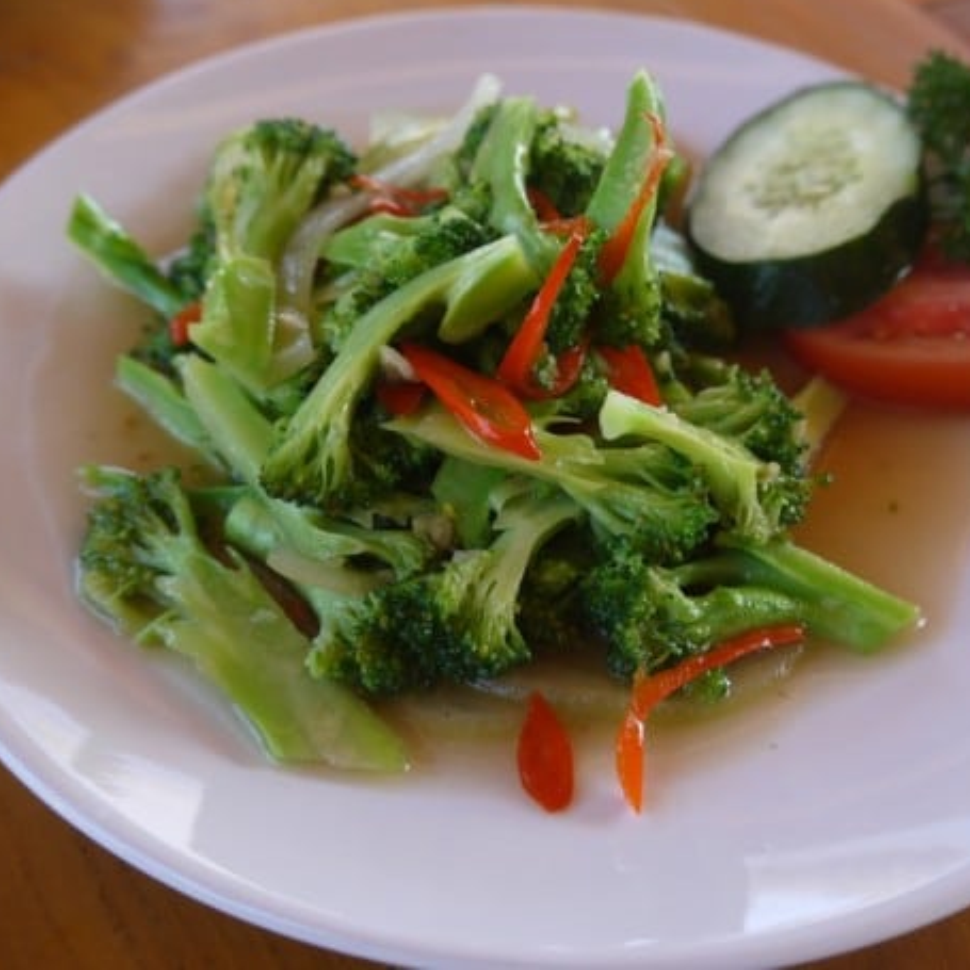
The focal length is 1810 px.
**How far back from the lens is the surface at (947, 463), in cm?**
33.0

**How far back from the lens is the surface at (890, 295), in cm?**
35.0

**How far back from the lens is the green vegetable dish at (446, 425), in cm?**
29.7

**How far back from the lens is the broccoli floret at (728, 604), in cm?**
29.5

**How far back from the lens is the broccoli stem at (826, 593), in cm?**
29.6

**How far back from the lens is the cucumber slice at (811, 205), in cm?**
35.1

